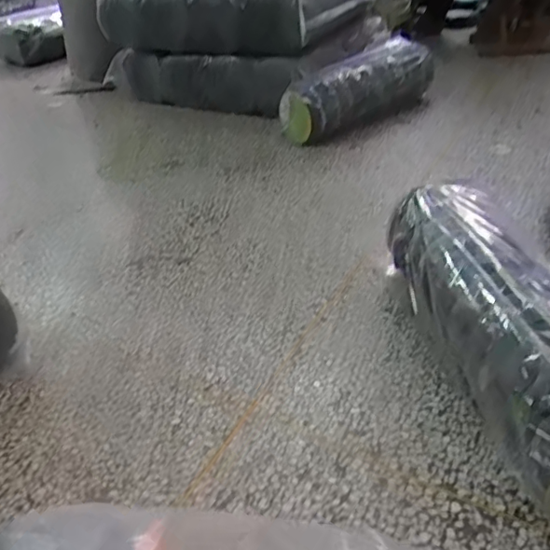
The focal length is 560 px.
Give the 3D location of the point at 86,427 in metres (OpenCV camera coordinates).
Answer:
(-0.278, 0.224, 0.822)

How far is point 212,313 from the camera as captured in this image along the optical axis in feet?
3.349

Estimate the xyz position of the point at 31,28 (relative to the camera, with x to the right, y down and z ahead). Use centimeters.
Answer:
(-106.4, -107.7, 243.8)

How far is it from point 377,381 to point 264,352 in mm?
193

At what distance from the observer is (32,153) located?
177.2 centimetres

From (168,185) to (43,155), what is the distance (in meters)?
0.556

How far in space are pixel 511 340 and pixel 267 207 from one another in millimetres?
752

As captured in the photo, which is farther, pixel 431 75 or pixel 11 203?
pixel 431 75

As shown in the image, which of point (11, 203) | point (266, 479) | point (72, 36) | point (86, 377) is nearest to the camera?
point (266, 479)

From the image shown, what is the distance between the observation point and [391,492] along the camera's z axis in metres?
0.703

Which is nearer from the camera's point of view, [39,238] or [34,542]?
[34,542]

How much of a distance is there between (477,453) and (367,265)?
0.452 m

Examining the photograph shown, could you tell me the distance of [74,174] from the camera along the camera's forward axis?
5.287ft

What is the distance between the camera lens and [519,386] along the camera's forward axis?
2.136ft

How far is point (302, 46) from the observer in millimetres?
1595

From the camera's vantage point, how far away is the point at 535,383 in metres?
0.632

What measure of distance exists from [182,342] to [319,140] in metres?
0.827

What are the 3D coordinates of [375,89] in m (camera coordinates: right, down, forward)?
(0.287, -0.532, 1.599)

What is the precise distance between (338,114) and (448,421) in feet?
3.392

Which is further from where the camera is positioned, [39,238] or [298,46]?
[298,46]

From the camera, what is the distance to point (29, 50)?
2.507m

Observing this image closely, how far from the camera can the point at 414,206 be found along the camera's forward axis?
940mm

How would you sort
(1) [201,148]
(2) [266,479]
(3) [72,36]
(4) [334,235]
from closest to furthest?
(2) [266,479] < (4) [334,235] < (1) [201,148] < (3) [72,36]
